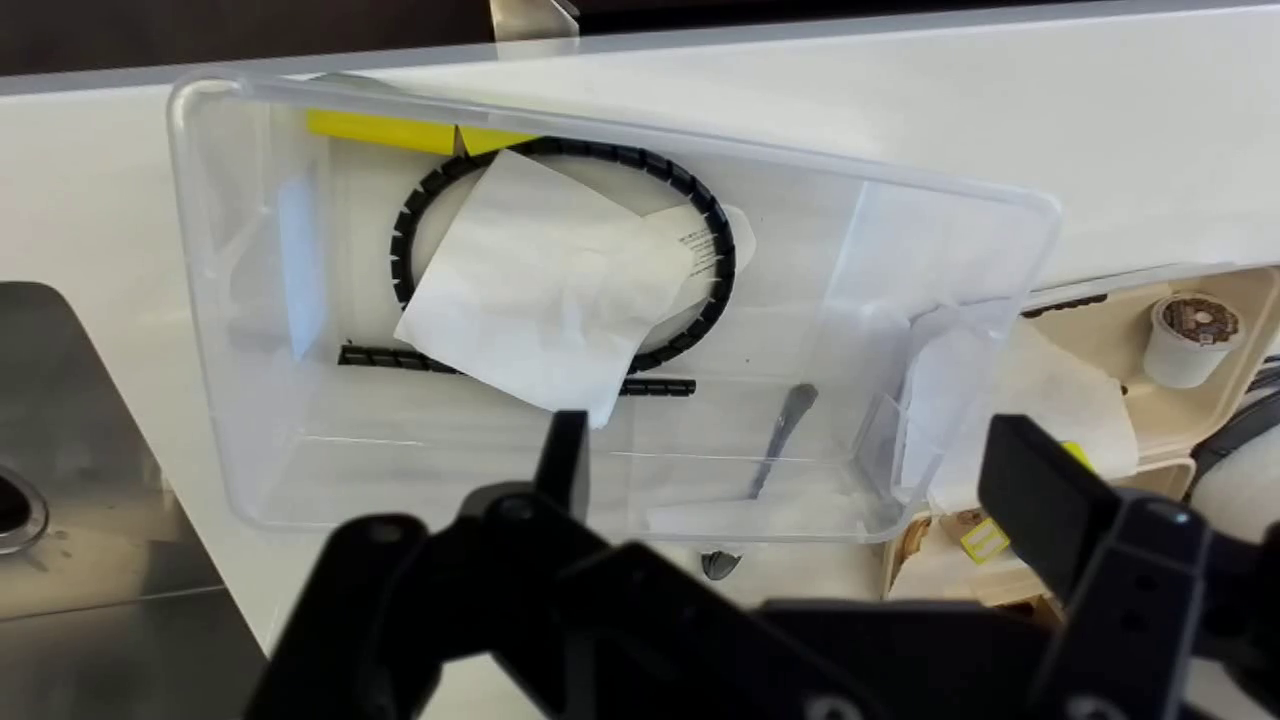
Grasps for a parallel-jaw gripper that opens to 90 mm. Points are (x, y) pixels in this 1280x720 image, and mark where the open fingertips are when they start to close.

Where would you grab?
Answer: [[935, 202], [959, 150]]

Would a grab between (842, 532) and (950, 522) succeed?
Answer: No

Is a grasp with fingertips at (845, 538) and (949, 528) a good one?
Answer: No

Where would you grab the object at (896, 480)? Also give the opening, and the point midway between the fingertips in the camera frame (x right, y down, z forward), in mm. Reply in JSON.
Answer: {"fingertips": [[856, 457], [980, 445]], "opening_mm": 85, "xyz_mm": [183, 60, 491]}

